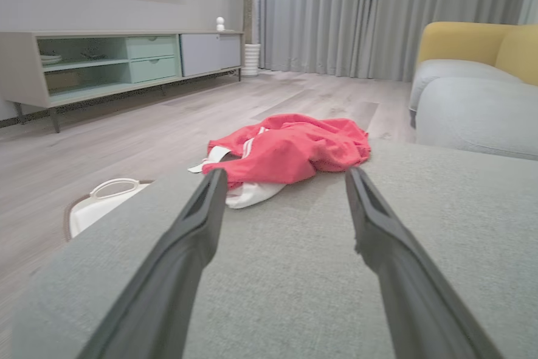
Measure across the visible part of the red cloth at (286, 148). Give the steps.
True size ≈ 21.3 cm
Endpoints: (230, 152), (368, 143)
Apparent size = √((368 − 230)² + (152 − 143)²) = 138 px
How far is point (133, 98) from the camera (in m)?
2.284
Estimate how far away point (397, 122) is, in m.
1.961
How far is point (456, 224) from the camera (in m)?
0.292
